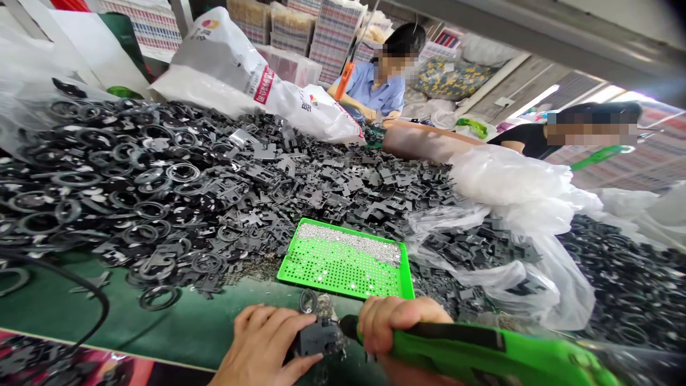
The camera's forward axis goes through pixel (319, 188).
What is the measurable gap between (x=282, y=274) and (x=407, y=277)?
240 mm

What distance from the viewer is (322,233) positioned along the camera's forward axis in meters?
0.369

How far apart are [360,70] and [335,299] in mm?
1281

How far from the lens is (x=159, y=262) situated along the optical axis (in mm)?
241

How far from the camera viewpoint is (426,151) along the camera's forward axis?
52.9 centimetres

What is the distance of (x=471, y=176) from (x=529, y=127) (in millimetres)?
952

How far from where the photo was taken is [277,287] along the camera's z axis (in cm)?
28.8

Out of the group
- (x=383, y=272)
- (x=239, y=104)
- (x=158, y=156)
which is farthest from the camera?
(x=239, y=104)

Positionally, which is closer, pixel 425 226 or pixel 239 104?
pixel 425 226

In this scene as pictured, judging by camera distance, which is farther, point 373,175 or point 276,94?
point 276,94

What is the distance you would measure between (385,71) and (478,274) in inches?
43.20

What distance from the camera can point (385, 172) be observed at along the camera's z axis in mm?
383

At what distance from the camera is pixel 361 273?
33.1cm

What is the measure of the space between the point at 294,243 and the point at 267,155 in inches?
9.17

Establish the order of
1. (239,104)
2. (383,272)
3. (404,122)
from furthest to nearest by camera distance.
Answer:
1. (404,122)
2. (239,104)
3. (383,272)

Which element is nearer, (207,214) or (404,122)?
(207,214)

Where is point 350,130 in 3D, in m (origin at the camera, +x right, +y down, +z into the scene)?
(0.113, -0.283, 0.627)

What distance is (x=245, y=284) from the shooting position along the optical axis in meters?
0.281

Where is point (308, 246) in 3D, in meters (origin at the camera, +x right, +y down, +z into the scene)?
(-0.023, 0.156, 0.344)

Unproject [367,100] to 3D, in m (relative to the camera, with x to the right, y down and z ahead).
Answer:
(0.293, -0.716, 1.044)

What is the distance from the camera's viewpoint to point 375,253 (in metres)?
0.367

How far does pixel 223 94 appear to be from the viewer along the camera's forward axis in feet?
1.364

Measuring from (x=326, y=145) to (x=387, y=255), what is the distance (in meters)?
0.448
